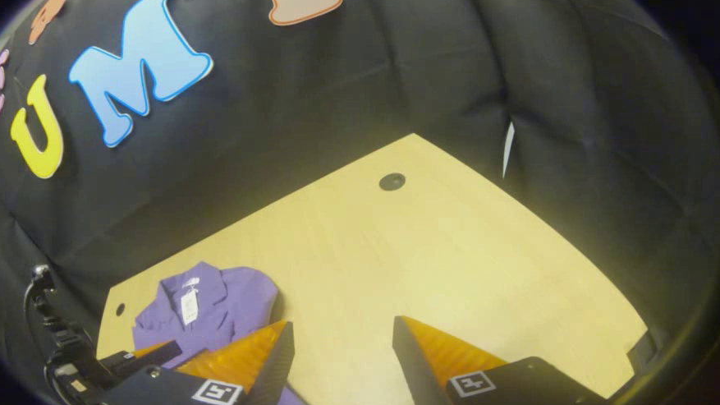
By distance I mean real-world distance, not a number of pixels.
From the spot at (x=277, y=167) to the spot at (x=241, y=14) it is 41 cm.
Between the spot at (x=241, y=14) and the spot at (x=139, y=224), the lens is nearest to the spot at (x=241, y=14).
Depth-wise, of the spot at (x=435, y=38) and the spot at (x=392, y=90), the nearer is the spot at (x=435, y=38).
Along the optical axis, the spot at (x=277, y=167) lies beyond the spot at (x=327, y=373) by 33 cm.
